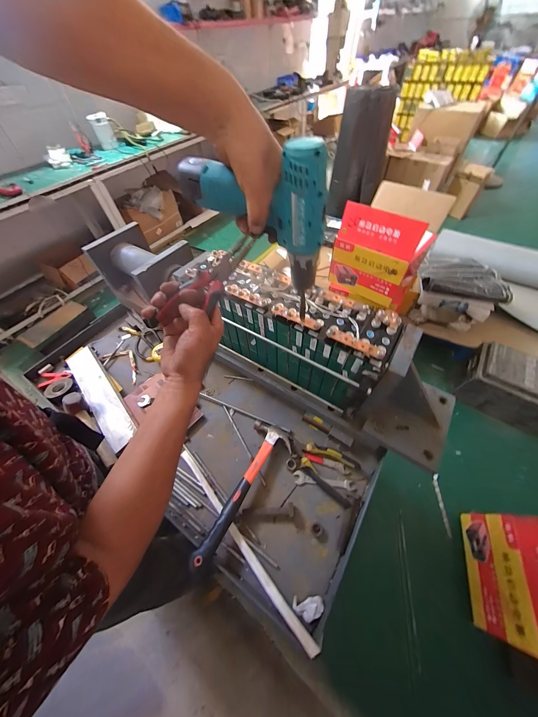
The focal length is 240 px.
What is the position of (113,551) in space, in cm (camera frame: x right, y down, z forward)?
(-17.4, 21.6, 26.7)

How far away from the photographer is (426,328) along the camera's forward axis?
151.1 centimetres

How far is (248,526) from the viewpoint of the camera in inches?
20.97

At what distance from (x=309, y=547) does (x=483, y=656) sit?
86.4 centimetres

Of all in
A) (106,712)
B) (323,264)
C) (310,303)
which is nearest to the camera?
(310,303)

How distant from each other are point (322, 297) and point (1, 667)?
1.845 ft

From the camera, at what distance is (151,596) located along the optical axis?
0.616m

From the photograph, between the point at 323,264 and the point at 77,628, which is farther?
the point at 323,264

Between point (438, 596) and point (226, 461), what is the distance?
1.069 metres

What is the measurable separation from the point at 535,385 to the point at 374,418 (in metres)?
1.093

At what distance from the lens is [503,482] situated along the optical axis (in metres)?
1.098

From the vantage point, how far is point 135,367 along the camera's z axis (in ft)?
2.594

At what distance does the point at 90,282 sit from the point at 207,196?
7.481 ft

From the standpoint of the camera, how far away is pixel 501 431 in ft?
3.896

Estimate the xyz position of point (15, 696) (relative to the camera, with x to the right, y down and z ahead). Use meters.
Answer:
(-0.175, 0.233, 0.166)

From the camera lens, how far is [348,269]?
1.166m

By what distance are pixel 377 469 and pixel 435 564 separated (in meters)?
0.866

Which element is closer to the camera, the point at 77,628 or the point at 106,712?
the point at 77,628

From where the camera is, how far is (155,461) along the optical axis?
0.991 ft

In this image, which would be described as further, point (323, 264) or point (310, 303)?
point (323, 264)

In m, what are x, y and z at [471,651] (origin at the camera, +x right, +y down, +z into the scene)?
(0.665, 0.962, 0.778)

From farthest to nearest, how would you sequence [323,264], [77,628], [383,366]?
[323,264] → [383,366] → [77,628]

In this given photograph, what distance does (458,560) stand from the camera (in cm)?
94.8
